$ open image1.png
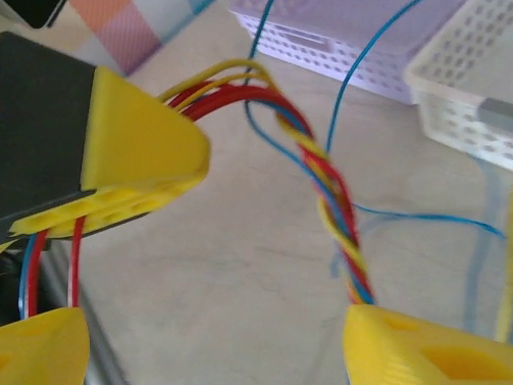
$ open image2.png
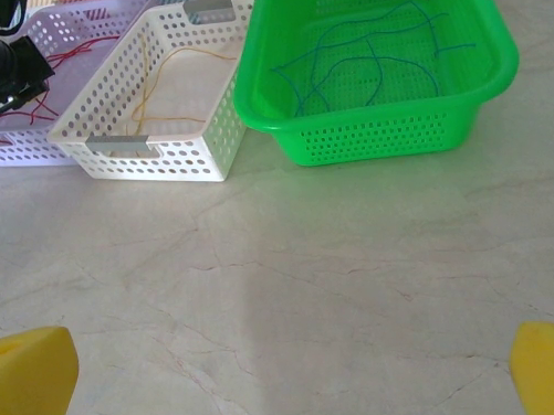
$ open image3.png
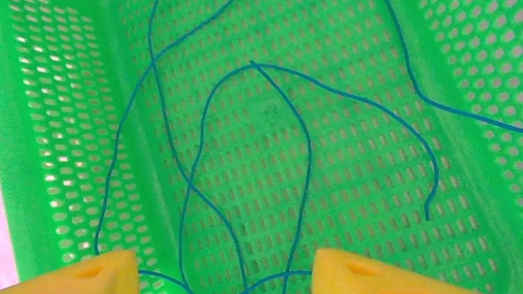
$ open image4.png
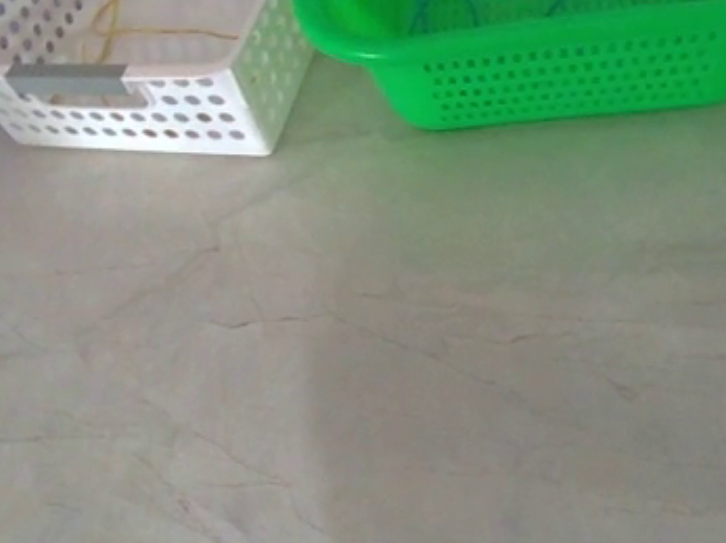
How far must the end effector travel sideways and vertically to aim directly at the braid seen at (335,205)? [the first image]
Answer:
right 4.3 centimeters; up 0.2 centimeters
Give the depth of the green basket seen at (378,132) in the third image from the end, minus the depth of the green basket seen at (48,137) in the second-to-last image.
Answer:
18.2 centimeters
